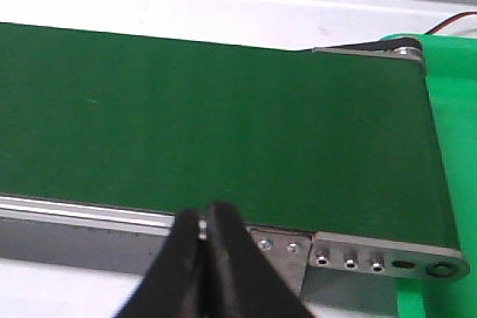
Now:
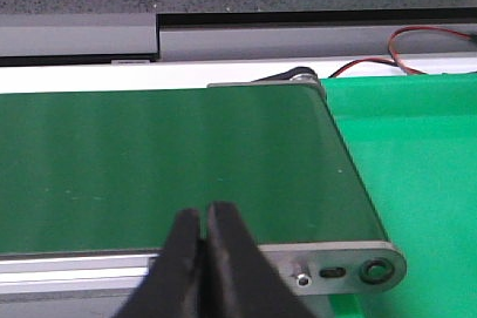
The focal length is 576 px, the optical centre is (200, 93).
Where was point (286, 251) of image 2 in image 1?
[366, 243]
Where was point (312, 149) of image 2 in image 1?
[404, 137]
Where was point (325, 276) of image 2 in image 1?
[396, 265]
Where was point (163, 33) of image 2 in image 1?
out of view
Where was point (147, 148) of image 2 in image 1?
[252, 113]
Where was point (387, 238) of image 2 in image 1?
[457, 245]
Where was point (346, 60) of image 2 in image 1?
[454, 3]
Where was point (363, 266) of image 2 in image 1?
[430, 265]
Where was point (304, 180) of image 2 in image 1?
[391, 170]
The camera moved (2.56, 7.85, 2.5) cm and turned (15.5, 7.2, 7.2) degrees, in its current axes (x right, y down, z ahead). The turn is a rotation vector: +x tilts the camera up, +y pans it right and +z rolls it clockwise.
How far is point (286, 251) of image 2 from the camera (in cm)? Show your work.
Match in image 1: (366, 243)
Lens distortion: small
Without the rotation = (366, 243) rotated by (-15.5, -7.2, -7.2) degrees = (332, 398)
Parallax in y = 398 - 251 = 147 px
Pixels from centre = 398 - 93 = 305 px
Depth = (focal length · move down - pixels from centre · move ahead) / parallax = (576 · 7.85 - 305 · 2.5) / 147 = (4521.6 - 762.5) / 147 = 3759.1 / 147 = 25.6 cm
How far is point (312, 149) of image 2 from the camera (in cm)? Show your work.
Match in image 1: (404, 137)
Lens distortion: small
Without the rotation = (404, 137) rotated by (-15.5, -7.2, -7.2) degrees = (348, 273)
Parallax in y = 273 - 149 = 124 px
Pixels from centre = 273 - 93 = 180 px
Depth = (focal length · move down - pixels from centre · move ahead) / parallax = (576 · 7.85 - 180 · 2.5) / 124 = (4521.6 - 450) / 124 = 4071.6 / 124 = 32.8 cm
